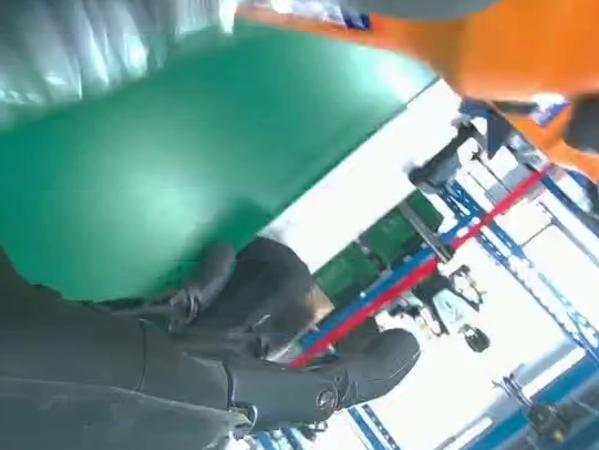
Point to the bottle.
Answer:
(581, 17)

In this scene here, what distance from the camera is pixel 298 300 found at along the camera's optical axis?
0.85m

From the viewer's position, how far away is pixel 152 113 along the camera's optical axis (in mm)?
378

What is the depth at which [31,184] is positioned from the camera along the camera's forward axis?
13.93 inches

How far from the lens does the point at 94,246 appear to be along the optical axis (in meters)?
0.48

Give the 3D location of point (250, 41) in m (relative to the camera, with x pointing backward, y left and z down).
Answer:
(-0.382, 0.039, -0.146)

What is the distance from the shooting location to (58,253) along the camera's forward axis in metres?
0.45

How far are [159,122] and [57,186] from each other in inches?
3.75

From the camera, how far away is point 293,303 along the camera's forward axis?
33.55 inches

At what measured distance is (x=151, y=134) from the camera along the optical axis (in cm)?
39.7

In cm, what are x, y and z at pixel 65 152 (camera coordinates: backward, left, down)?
(-35.0, 17.2, -5.3)

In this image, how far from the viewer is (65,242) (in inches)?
17.49
